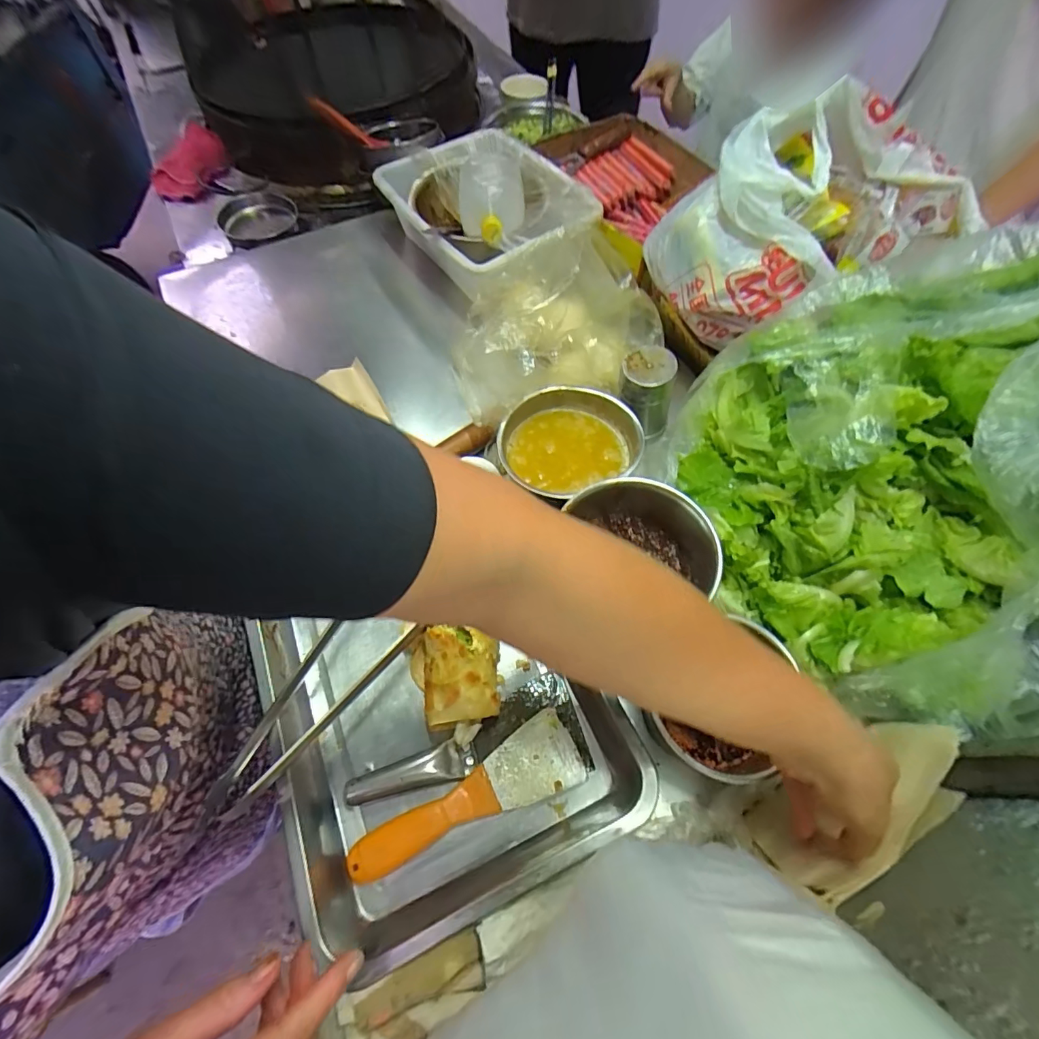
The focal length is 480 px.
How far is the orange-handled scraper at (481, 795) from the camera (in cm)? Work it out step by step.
Edges: (345, 858), (577, 747)
Actual span: about 22.2 cm
Span in the image = sqrt((577 - 345)^2 + (858 - 747)^2) = 257 px
Distance from the camera = focal length * actual span / span in the image = 480 * 22.2 / 257 = 41.5 cm
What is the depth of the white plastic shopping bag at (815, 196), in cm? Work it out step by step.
Edges: (655, 285), (939, 156)
Actual span: about 34.6 cm
Span in the image = sqrt((939 - 655)^2 + (285 - 156)^2) = 312 px
Distance from the camera = focal length * actual span / span in the image = 480 * 34.6 / 312 = 53.2 cm
